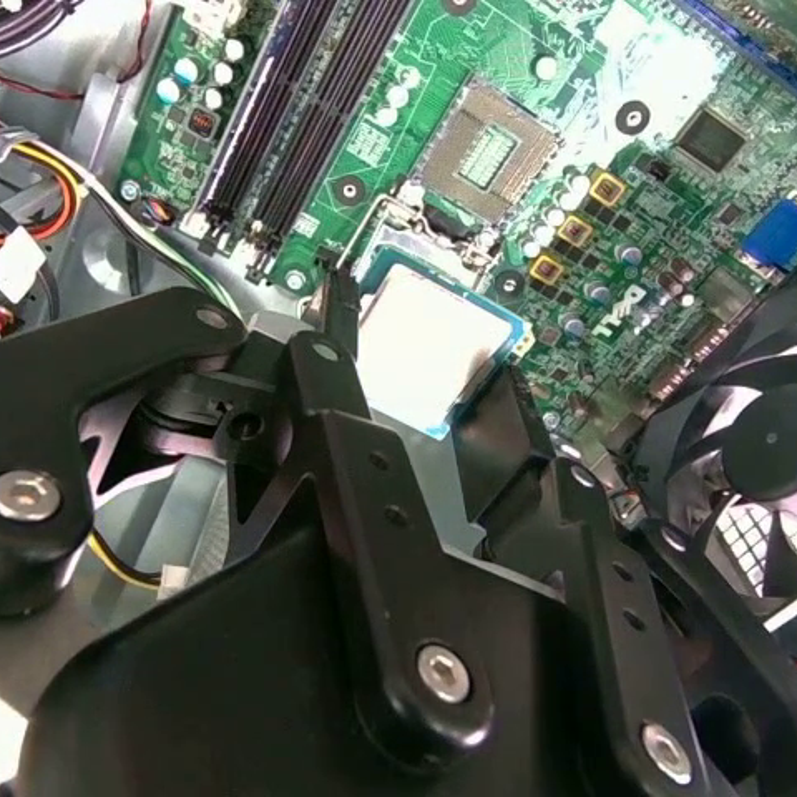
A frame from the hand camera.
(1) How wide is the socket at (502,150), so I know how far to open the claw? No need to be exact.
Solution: The real width of the socket at (502,150) is roughly 4 cm.
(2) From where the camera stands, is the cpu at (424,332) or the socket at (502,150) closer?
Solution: In this photo, of the cpu at (424,332) and the socket at (502,150), the one closer to the camera is the cpu.
